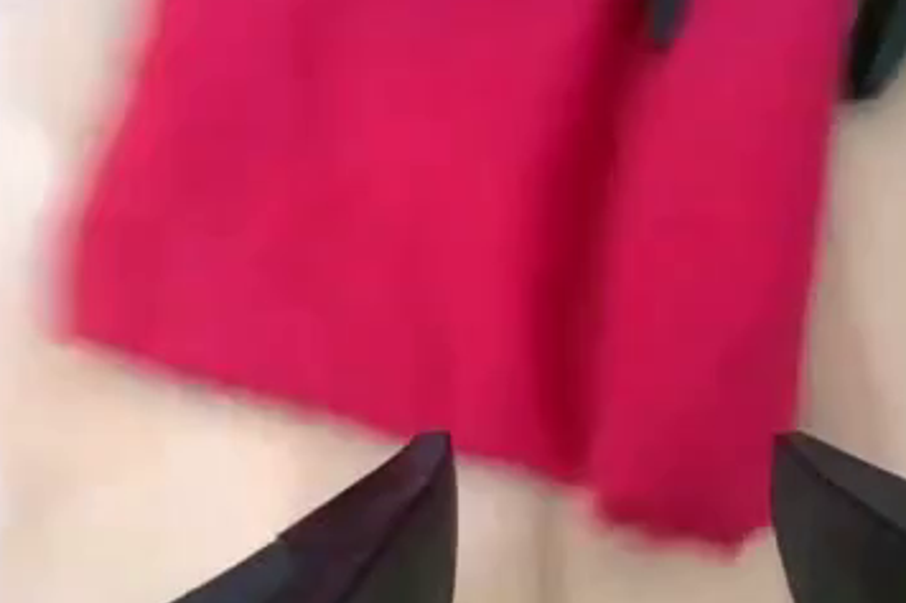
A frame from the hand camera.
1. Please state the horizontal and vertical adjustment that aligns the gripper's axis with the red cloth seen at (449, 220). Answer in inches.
Left 1.1 inches; up 0.8 inches.
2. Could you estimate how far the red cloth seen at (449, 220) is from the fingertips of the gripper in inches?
Approximately 3.1 inches.
